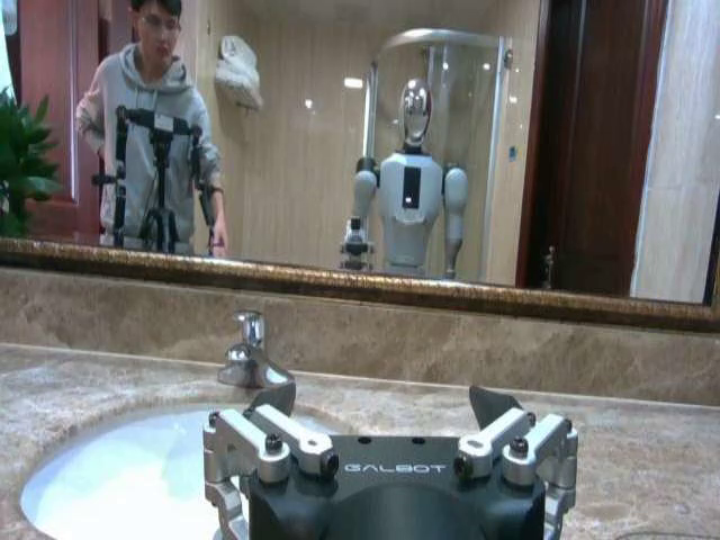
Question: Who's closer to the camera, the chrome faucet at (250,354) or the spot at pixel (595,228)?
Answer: the chrome faucet at (250,354)

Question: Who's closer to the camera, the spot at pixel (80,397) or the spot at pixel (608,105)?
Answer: the spot at pixel (80,397)

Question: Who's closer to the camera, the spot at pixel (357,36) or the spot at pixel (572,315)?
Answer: the spot at pixel (572,315)

